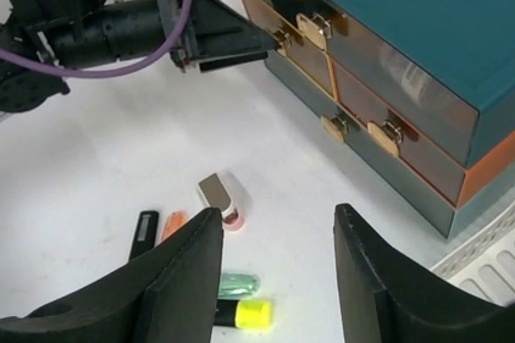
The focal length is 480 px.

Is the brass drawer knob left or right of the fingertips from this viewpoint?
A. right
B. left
A. right
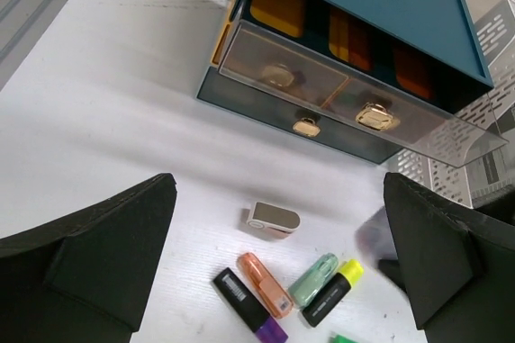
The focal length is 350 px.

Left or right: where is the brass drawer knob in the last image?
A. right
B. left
A. right
